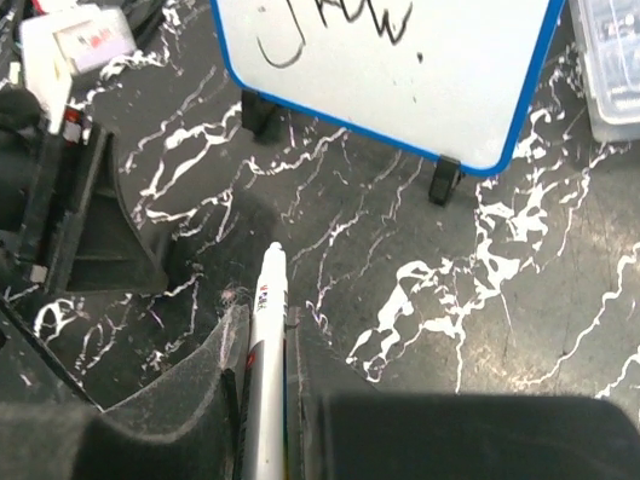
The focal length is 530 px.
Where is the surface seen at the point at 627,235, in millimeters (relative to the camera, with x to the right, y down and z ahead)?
(183, -3, 319)

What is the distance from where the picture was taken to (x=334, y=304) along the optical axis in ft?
1.125

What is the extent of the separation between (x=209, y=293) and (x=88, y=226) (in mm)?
102

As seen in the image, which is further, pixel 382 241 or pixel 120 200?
pixel 382 241

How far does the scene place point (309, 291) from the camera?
349 mm

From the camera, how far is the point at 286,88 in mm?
367

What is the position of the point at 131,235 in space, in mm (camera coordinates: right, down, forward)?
(-115, -3, 313)

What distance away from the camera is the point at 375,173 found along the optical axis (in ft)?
1.207

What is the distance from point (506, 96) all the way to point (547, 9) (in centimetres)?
5.0

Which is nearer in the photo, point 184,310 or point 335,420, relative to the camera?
point 335,420

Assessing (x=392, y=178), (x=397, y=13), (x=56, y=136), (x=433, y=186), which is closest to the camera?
(x=56, y=136)

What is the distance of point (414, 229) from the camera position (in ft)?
1.142

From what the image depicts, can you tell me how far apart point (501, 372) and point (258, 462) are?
10.11 inches

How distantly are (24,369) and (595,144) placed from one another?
42.9cm

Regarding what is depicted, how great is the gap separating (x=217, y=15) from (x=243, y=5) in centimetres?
2.8

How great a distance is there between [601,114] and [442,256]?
0.123 m

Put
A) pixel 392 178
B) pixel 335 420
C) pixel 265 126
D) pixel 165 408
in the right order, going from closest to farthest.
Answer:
pixel 335 420, pixel 165 408, pixel 392 178, pixel 265 126

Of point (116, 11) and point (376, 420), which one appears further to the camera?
point (116, 11)

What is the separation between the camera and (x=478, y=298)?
325 mm

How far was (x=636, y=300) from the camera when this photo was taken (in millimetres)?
306

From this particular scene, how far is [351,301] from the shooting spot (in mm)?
341

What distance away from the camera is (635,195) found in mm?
326

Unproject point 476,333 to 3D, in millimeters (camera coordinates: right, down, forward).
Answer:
(94, 56, 318)
